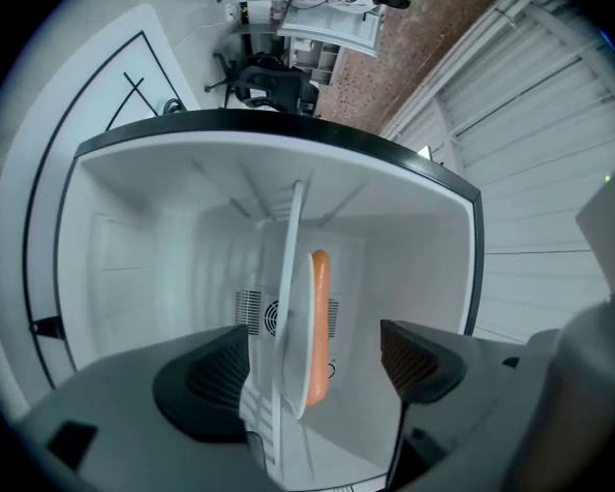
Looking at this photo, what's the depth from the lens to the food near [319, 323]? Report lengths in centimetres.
13.9 centimetres

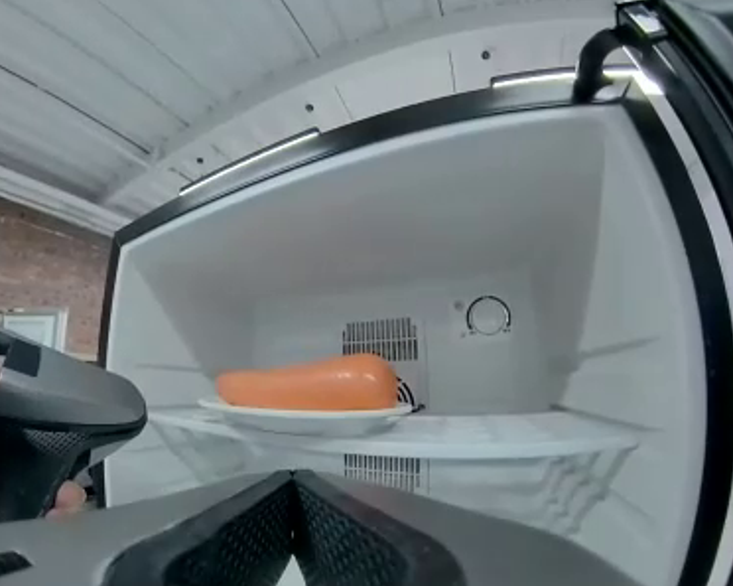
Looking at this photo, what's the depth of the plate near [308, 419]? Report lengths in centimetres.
14.9 centimetres

